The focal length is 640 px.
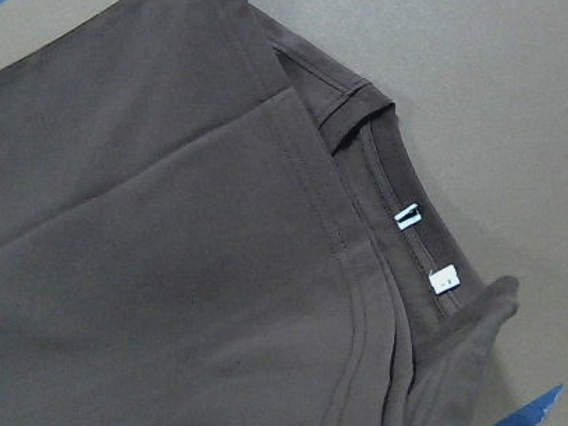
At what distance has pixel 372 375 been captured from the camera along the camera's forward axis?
0.313 meters

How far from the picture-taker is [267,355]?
34.6 cm

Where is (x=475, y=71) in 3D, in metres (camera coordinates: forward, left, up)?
(0.349, -0.106, 0.078)

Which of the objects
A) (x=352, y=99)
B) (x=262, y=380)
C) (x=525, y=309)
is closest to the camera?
(x=525, y=309)

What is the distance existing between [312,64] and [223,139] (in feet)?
0.224

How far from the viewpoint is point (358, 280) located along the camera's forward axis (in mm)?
343

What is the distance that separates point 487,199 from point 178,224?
0.573 feet

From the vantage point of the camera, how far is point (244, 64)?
387 millimetres

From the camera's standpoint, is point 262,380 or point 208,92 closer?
point 262,380

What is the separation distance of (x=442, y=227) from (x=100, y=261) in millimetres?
199

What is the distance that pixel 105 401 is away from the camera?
37.1 centimetres

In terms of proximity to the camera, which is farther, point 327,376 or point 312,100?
point 312,100

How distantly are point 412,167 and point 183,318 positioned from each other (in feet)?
0.501

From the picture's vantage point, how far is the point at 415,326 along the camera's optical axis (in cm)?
32.9

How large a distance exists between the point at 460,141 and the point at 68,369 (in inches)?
10.09

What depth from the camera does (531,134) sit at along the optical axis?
33.4 cm

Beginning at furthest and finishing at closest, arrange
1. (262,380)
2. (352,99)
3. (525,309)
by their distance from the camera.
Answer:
(352,99) → (262,380) → (525,309)

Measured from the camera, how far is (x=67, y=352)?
0.383 meters

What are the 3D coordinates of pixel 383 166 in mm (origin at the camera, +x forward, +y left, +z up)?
(350, -55, 26)

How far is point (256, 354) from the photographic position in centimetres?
34.9

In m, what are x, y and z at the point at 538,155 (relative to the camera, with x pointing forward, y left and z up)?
(0.331, -0.134, 0.030)

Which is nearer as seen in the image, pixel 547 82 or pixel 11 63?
pixel 547 82

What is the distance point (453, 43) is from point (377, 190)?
0.094 m
